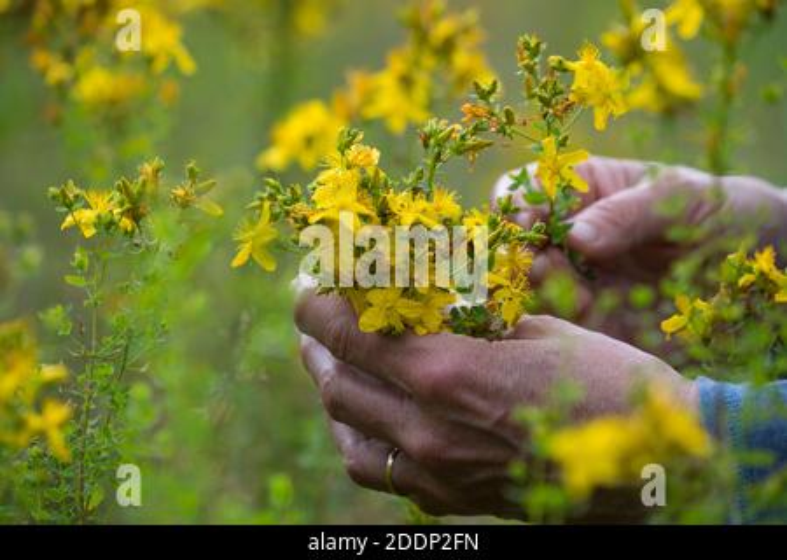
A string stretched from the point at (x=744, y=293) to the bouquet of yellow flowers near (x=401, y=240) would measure 0.175 m.
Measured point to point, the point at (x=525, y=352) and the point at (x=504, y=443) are 0.043 m apart.
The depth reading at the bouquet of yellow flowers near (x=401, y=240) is 0.657 m.
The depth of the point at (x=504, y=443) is 0.718 m.
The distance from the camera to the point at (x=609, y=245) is 0.906 m.
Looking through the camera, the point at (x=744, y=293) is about 0.738 m away.
